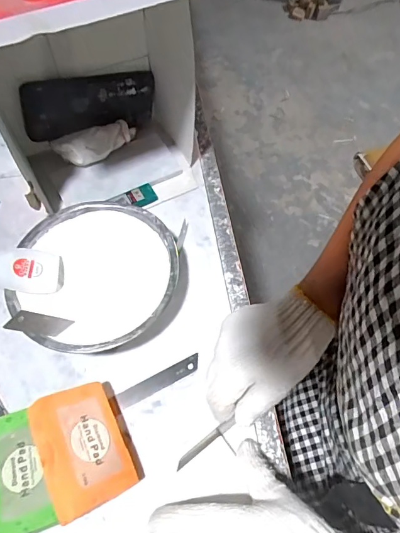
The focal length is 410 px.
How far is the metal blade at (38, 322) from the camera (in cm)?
36.7
